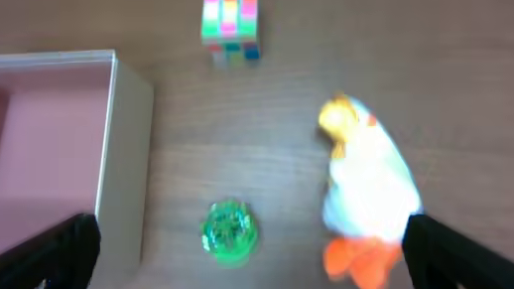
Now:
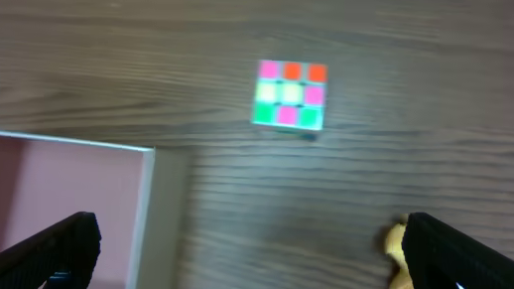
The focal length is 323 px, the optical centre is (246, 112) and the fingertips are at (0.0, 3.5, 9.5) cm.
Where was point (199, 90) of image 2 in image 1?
[161, 35]
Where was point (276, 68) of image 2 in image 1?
out of view
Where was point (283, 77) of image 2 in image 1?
out of view
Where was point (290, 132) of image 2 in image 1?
[235, 47]
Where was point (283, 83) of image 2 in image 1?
[223, 2]
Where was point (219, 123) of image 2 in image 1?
[179, 61]
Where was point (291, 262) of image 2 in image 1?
[247, 159]
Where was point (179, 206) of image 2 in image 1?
[148, 127]
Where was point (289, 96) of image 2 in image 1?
[229, 11]
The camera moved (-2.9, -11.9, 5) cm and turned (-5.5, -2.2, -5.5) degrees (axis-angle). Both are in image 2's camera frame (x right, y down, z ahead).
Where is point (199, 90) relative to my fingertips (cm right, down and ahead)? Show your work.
Same point in image 1: (161, 35)
Lens distortion: small
Corrected for the turn = (161, 35) rotated by (5.5, 2.2, 5.5) degrees = (181, -5)
Parallax in y = -5 - 90 = -95 px
Pixels from centre = -5 - 112 = -117 px
Depth = (focal length * move down - pixels from centre * move ahead) / parallax = (323 * (-11.9) - (-117) * 5) / (-95) = (-3843.7 - (-585)) / (-95) = -3258.7 / (-95) = 34.3 cm
Right of the camera = (x - centre x) * depth / focal length = (199 - 246) * 34.3 / 323 = -5.0 cm
Down from the camera = (y - centre y) * depth / focal length = (90 - 112) * 34.3 / 323 = -2.3 cm
From the fingertips = (right, down, depth) - fingertips = (-5.0, -2.3, 34.3) - (0.0, 3.5, 9.5) = (-5.0, -5.8, 24.8) cm
Between the fingers? no
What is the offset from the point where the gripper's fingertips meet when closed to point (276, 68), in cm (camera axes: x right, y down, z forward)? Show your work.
Same point in image 1: out of view, so can't triangulate
Estimated depth: about 26.9 cm
Right of the camera = (x - centre x) * depth / focal length = (276 - 246) * 26.9 / 323 = 2.5 cm
Down from the camera = (y - centre y) * depth / focal length = (68 - 112) * 26.9 / 323 = -3.7 cm
From the fingertips = (right, down, depth) - fingertips = (2.5, -3.7, 26.9) - (0.0, 3.5, 9.5) = (2.5, -7.2, 17.4) cm
Between the fingers? no
